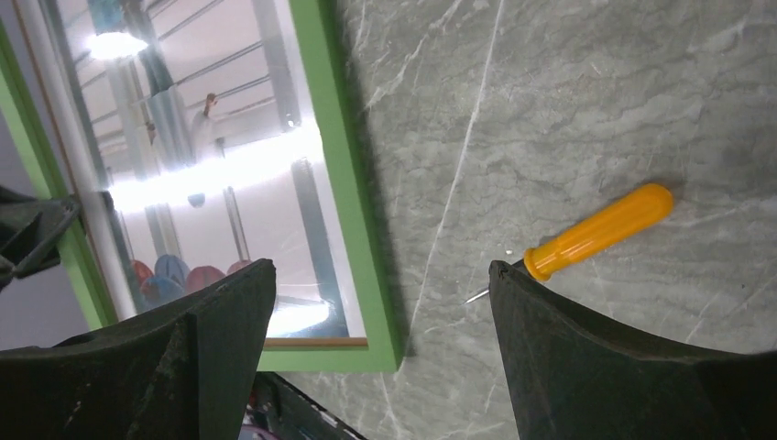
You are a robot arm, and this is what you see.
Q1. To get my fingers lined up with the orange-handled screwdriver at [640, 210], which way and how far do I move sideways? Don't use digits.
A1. right: eleven centimetres

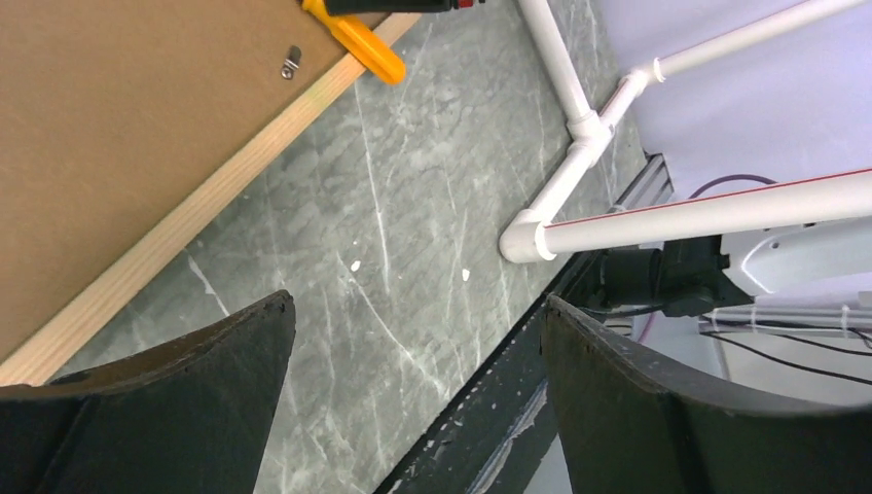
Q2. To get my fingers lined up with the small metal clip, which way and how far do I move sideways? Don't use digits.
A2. left: eight centimetres

